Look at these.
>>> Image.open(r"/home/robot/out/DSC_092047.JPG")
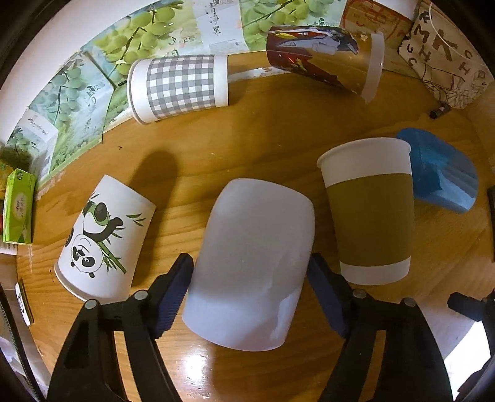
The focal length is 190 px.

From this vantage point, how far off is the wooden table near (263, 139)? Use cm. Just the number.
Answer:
16.1
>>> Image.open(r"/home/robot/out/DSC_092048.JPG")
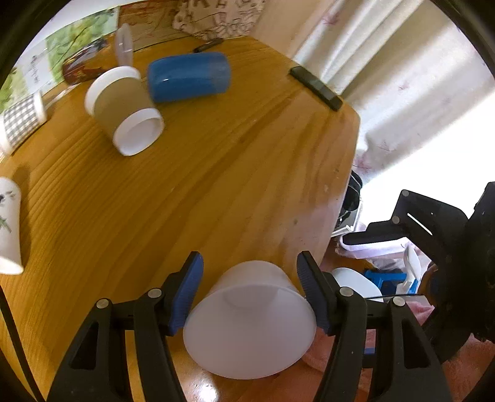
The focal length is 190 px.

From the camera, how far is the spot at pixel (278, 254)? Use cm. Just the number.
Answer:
20.1
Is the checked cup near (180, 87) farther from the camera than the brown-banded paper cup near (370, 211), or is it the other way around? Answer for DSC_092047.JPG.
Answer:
checked cup
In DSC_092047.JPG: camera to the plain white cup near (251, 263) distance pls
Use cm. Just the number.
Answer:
8.9
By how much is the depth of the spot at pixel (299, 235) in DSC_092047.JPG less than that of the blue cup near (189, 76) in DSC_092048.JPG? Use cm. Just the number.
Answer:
8.9
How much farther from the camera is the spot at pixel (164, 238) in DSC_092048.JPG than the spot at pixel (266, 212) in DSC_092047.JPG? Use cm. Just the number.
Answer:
6.7
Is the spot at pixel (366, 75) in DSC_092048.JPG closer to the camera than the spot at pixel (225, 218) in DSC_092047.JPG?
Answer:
No
